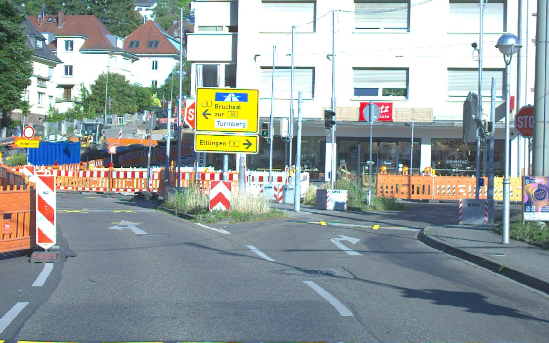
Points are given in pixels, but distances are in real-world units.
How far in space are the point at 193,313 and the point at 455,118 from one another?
38519 mm

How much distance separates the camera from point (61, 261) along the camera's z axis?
631 inches

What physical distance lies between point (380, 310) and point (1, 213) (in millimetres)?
6669

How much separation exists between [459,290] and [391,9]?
36822 millimetres

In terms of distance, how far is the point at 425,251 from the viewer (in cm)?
1956

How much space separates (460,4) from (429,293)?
122 ft

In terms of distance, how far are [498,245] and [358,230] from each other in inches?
222

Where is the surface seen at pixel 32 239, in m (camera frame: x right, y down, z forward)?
(-3.68, 1.04, 16.58)

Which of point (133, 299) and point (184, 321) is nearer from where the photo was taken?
point (184, 321)

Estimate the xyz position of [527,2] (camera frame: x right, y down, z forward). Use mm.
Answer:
(10981, -7308, 47583)

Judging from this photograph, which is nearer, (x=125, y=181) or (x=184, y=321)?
(x=184, y=321)

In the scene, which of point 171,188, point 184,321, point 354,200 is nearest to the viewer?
point 184,321

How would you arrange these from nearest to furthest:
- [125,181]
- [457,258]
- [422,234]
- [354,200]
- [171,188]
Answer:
[457,258], [422,234], [354,200], [171,188], [125,181]

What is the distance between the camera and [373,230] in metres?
24.3

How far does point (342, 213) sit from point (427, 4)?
1989 cm

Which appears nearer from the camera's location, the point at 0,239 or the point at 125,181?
the point at 0,239

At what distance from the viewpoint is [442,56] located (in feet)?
158

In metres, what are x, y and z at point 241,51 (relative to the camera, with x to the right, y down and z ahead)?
(-1.53, -5.52, 50.50)

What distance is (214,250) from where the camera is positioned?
18.7m

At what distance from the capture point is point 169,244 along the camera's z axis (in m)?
19.7

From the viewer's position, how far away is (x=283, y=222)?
87.7 feet

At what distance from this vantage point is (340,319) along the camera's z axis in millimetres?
10601

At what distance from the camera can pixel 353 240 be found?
2126cm
